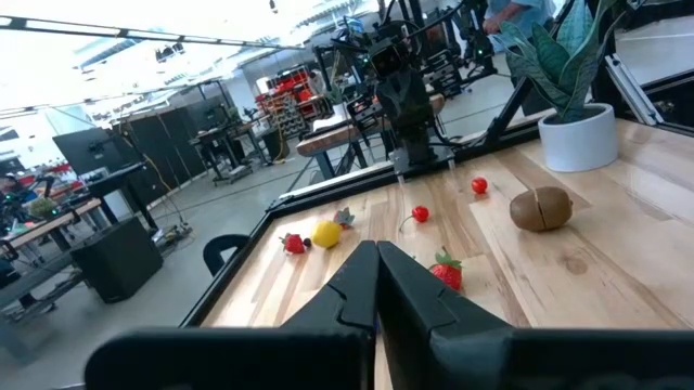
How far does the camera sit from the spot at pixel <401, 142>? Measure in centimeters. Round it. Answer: 76 cm
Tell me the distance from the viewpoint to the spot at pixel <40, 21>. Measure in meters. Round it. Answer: 3.99 m
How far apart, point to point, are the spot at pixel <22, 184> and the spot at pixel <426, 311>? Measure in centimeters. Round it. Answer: 450 cm
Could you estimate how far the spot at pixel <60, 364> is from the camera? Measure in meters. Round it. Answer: 2.44 m
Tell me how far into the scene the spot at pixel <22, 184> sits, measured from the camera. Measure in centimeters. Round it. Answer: 330 cm
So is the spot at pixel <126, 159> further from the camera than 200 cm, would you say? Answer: yes
